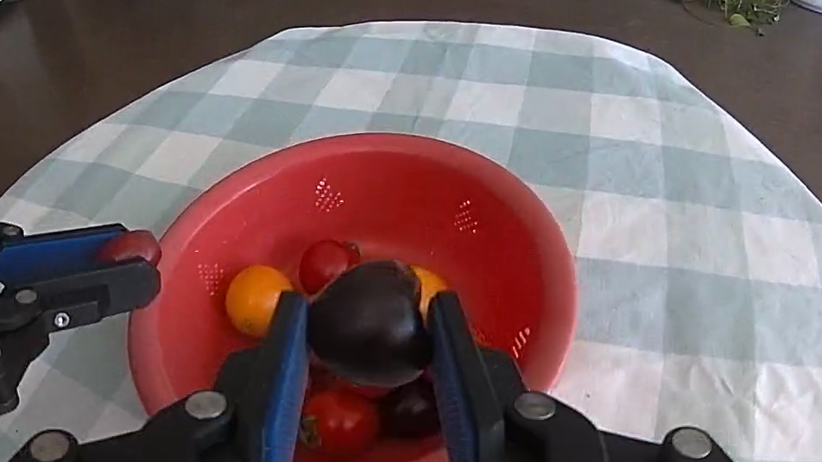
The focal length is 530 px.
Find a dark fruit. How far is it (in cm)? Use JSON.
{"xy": [366, 331], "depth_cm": 10.9}
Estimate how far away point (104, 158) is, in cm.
40.8
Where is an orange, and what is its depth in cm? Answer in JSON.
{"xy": [251, 296], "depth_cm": 25.2}
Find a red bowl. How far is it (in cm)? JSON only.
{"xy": [414, 199], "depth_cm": 28.7}
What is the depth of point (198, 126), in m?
0.424
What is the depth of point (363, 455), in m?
0.200
